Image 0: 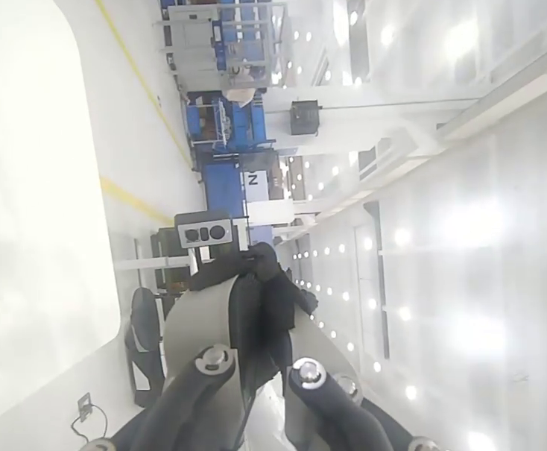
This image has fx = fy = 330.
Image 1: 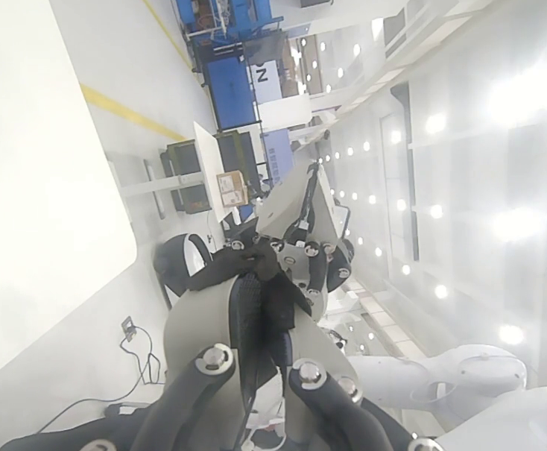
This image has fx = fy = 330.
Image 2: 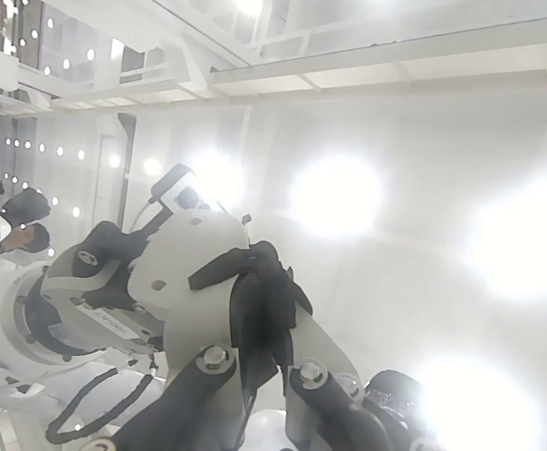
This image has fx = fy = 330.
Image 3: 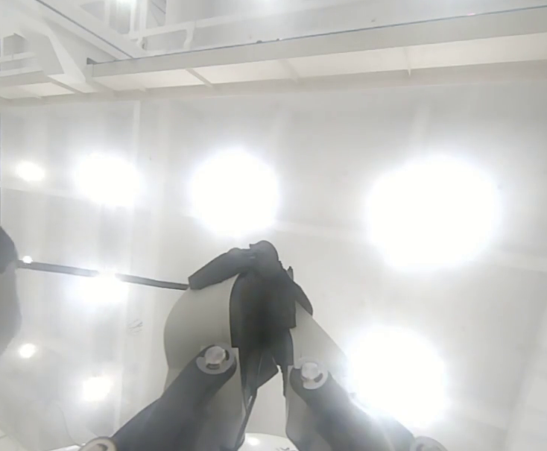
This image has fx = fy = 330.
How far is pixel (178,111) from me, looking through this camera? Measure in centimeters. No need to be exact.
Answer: 361 cm
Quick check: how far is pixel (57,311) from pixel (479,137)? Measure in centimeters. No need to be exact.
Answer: 534 cm
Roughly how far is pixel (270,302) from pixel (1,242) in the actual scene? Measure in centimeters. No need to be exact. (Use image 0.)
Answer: 41 cm
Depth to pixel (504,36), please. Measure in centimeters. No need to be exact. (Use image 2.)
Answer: 187 cm
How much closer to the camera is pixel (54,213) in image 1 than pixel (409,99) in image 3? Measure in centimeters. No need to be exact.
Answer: 211 cm
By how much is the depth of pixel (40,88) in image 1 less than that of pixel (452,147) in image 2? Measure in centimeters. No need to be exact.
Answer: 212 cm
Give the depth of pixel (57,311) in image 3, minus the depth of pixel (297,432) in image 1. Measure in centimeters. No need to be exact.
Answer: 454 cm
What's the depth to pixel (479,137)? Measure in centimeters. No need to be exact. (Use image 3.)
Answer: 234 cm
